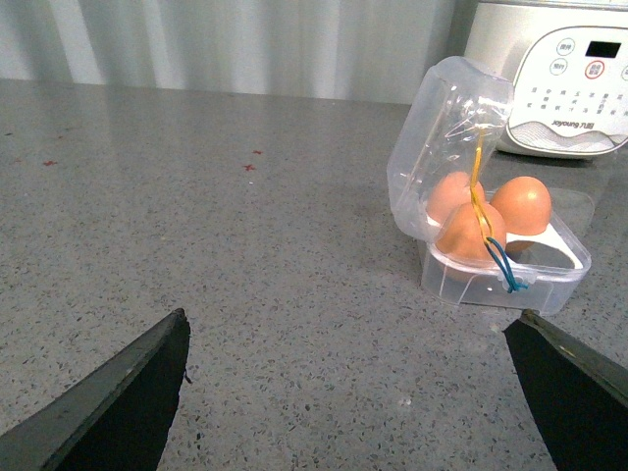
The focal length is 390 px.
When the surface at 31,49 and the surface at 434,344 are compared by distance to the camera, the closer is the surface at 434,344.
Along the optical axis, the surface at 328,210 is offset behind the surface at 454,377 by 15.1 centimeters.
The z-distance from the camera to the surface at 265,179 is 41.0 centimeters.
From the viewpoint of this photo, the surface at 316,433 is 17.9 centimeters away.
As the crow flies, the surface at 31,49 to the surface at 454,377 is 87.6 centimeters.
